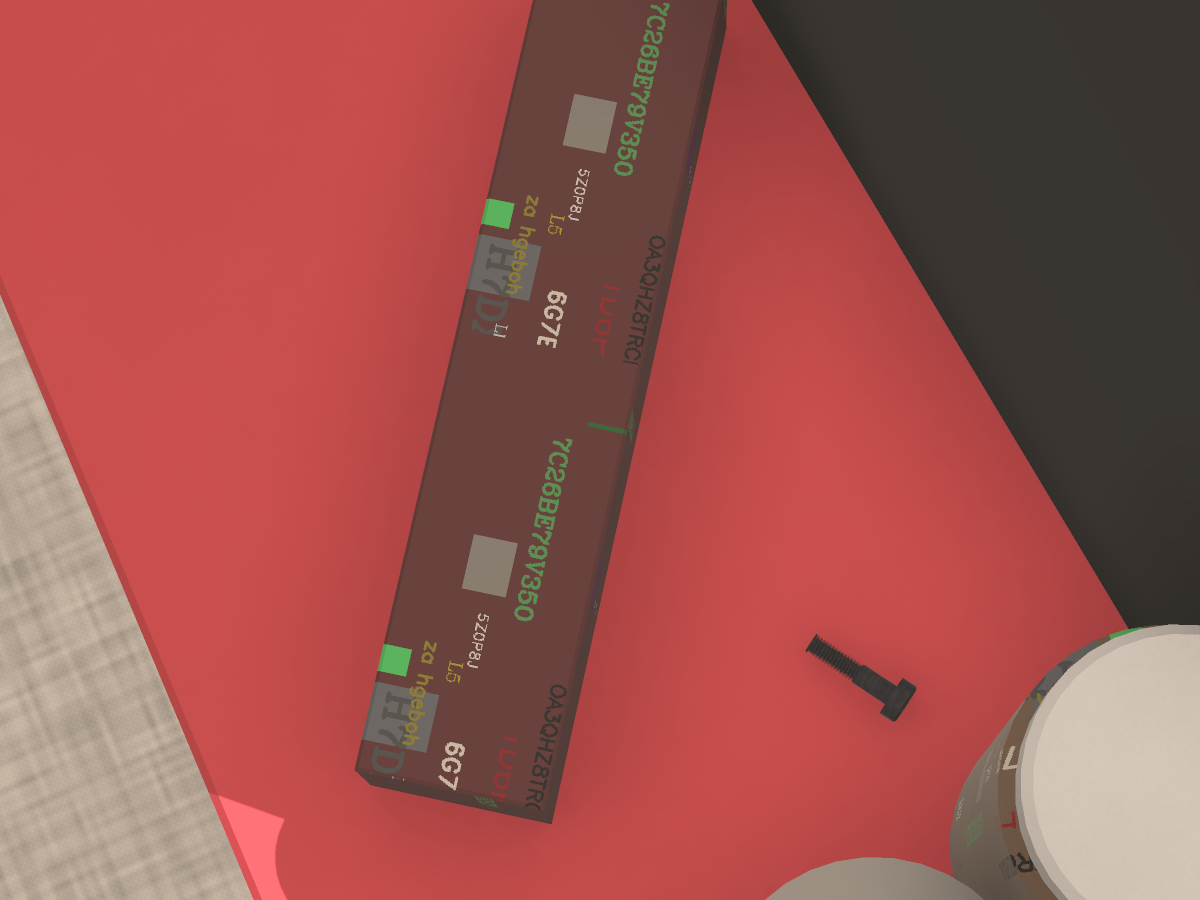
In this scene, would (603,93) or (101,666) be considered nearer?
(603,93)

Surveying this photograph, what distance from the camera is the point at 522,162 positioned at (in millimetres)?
719

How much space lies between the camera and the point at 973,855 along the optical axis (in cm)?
65.8

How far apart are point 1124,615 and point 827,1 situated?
15.5cm

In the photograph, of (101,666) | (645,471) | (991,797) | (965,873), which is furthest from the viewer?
(101,666)

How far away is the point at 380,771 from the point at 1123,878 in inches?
7.31

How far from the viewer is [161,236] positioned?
0.756 m

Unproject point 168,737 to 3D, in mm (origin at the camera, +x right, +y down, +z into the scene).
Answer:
(-178, 118, 1338)

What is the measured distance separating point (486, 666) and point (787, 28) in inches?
6.41

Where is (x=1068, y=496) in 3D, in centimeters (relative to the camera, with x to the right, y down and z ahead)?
(10.3, 1.0, 71.6)

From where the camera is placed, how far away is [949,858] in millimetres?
721

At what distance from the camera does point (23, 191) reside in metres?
0.759

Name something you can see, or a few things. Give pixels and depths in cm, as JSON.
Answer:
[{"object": "bolt", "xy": [866, 679], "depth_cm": 72.3}]

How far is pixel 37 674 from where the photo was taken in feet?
4.413

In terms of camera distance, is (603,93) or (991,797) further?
(603,93)

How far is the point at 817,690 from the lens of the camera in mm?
730

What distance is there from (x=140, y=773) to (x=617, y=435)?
0.672 metres

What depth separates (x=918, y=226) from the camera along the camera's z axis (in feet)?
2.350
